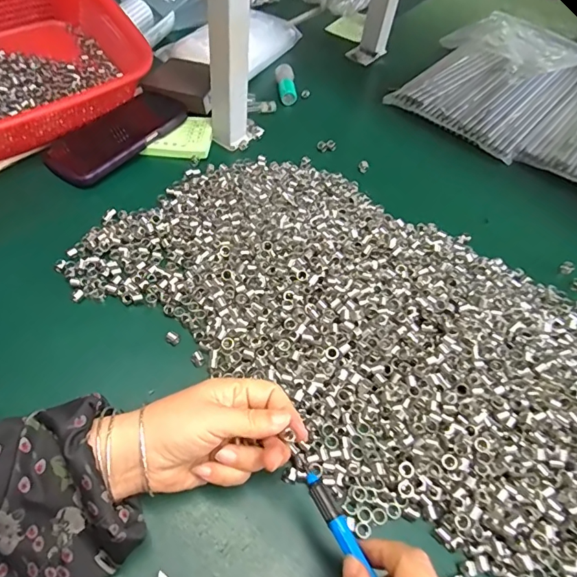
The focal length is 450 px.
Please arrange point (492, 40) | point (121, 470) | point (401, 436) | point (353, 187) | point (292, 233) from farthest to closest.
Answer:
point (492, 40) → point (353, 187) → point (292, 233) → point (401, 436) → point (121, 470)

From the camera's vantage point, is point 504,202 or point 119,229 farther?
point 504,202

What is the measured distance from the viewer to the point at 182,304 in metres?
0.395

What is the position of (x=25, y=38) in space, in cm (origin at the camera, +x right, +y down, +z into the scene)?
(-34.7, -32.7, 58.4)

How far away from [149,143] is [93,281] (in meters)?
0.209

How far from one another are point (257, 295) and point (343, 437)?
14.1 cm

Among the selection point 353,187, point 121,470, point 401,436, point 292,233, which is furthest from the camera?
point 353,187

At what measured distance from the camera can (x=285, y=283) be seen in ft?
1.315

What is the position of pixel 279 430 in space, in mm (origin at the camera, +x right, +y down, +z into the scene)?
(-6, 91, 283)

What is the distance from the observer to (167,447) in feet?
0.854

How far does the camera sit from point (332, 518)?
250mm

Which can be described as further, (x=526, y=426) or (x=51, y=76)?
(x=51, y=76)

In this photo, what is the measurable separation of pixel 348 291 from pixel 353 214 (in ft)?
0.403

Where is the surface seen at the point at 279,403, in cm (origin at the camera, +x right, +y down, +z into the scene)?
(-0.7, 7.9, 30.1)

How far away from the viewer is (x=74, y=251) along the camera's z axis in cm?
41.9

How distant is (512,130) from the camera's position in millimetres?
613

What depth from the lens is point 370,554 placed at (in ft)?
0.773

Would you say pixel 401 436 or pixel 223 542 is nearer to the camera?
pixel 223 542

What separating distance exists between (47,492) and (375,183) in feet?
1.509

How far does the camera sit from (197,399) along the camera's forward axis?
0.279 metres

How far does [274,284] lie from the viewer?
0.401 m

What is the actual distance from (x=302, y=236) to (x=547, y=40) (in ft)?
1.981

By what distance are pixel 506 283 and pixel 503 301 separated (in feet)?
0.102
